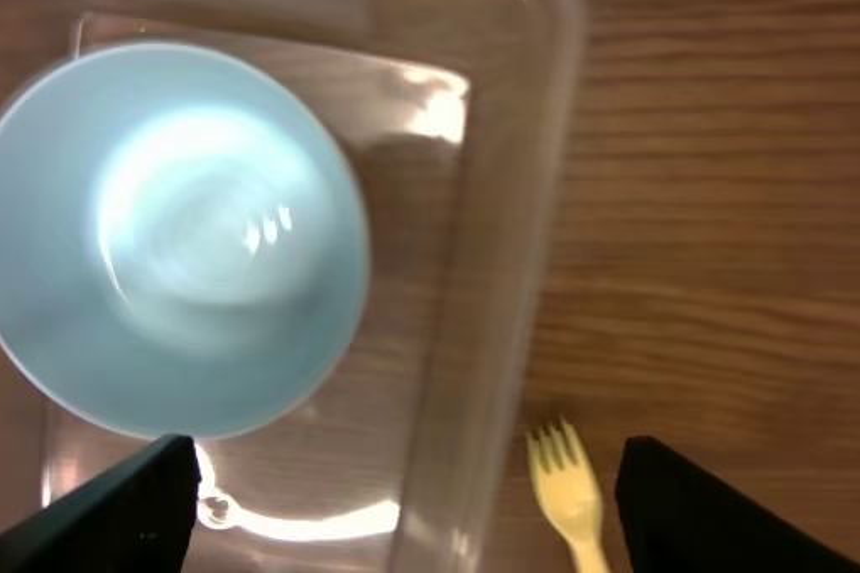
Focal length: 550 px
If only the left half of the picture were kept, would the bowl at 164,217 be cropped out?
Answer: No.
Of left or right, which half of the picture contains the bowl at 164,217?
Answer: Left.
